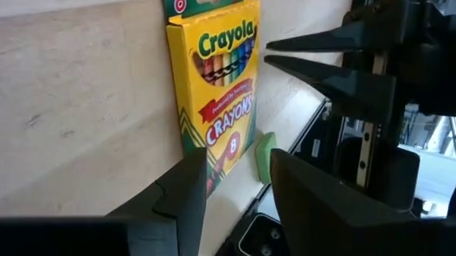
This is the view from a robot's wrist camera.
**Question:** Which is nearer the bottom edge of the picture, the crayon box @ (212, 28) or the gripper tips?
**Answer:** the gripper tips

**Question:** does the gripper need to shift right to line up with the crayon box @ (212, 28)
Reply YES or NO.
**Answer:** NO

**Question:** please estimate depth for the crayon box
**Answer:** 12.3 centimeters

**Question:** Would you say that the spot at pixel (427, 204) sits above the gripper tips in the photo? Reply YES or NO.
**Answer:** NO

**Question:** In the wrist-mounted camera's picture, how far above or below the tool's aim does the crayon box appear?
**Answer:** 4.7 centimeters up

